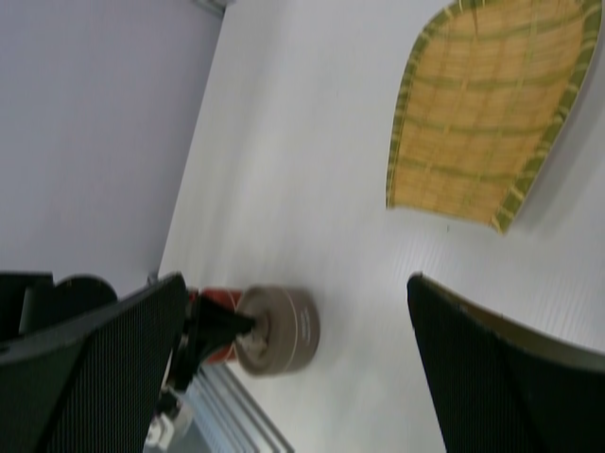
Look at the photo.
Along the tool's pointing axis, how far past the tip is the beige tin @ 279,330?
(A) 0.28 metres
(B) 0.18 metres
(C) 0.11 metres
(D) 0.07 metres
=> C
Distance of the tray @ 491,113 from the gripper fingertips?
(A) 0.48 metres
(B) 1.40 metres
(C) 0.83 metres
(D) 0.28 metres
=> D
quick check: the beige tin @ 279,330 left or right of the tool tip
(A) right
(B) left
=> B
